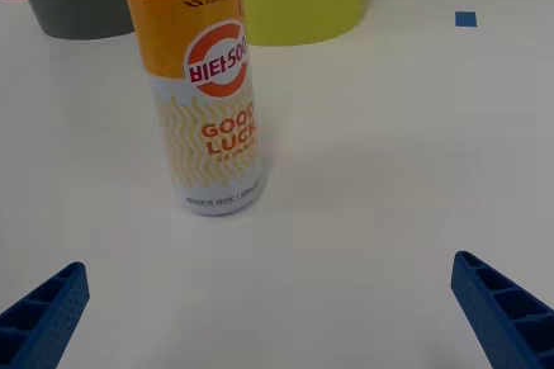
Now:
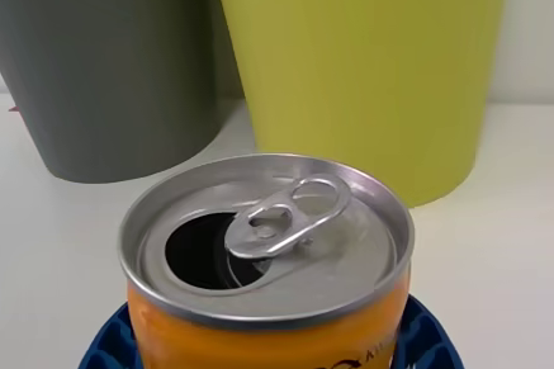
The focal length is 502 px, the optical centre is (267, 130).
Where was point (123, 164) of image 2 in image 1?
[105, 23]
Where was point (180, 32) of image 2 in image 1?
out of view
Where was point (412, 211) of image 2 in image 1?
[314, 45]
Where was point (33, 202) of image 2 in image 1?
[37, 51]
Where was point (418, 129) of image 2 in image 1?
out of view
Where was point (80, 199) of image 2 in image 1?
[74, 48]
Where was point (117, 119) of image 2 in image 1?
out of view
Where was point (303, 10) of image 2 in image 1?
out of view
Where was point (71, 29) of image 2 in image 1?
out of view
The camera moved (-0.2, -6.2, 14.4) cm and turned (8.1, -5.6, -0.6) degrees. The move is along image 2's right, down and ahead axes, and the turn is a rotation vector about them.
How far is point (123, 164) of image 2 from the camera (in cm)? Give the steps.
Match in image 1: (105, 23)
Lens distortion: small
With the camera's turn undone = (105, 23) rotated by (-8.1, 5.6, 0.6) degrees = (161, 96)
Disparity in y = 96 − 164 = -68 px
Pixels from centre = 96 − 130 = -34 px
Depth = (focal length × move down − pixels from centre × move ahead) / disparity = (502 × (-6.2) − (-34) × 14.4) / (-68) = (-3112.4 − (-489.6)) / (-68) = -2622.8 / (-68) = 38.6 cm
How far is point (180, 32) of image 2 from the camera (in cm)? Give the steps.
Match in image 1: out of view, so can't triangulate
Depth by eye ≈ 35.8 cm
